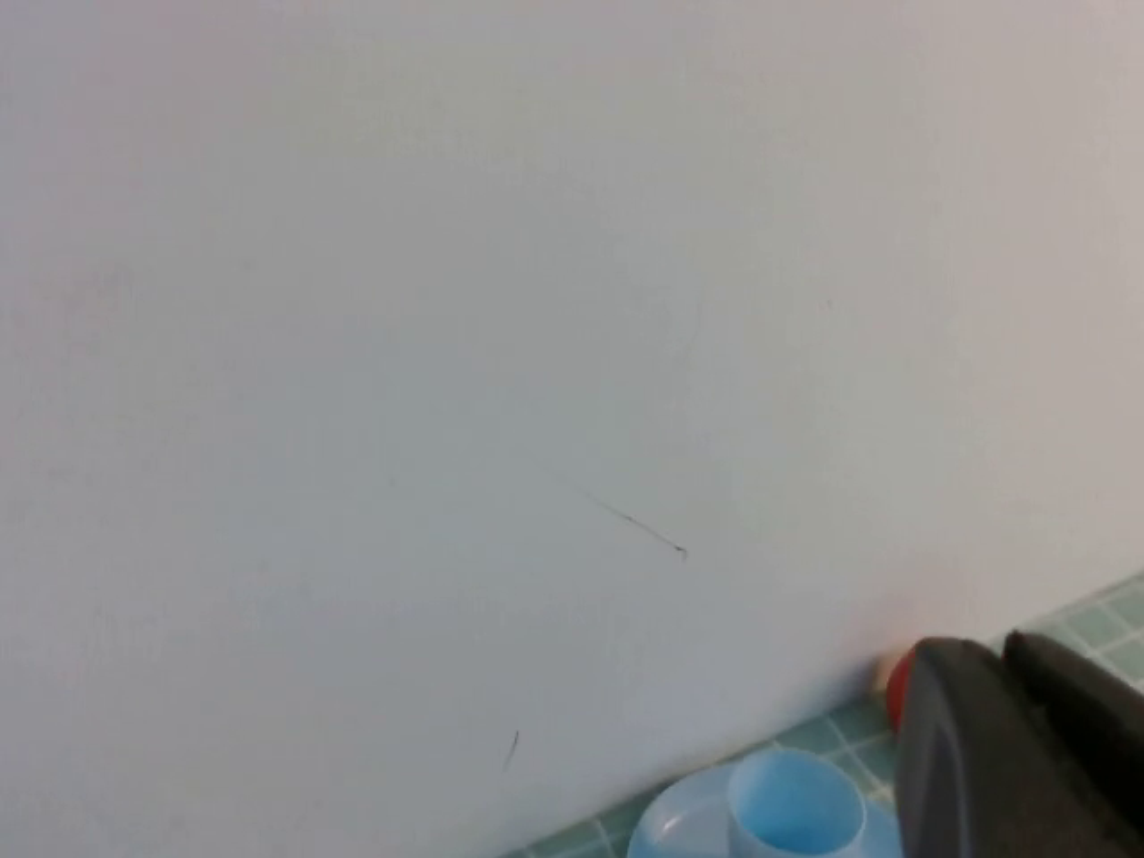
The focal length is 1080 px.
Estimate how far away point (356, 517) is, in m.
0.505
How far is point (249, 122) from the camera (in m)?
0.392
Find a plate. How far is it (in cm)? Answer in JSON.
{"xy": [685, 821], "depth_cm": 72.7}
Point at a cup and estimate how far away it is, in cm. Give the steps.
Location: (796, 805)
Edges: (728, 803), (864, 803)
Size in pixels = 864 − 728 = 136 px
Physical size ≈ 7.9 cm
Distance = focal length × physical size ÷ size in pixels = 1080 × 7.9 ÷ 136 = 62.7 cm
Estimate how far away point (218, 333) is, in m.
0.426
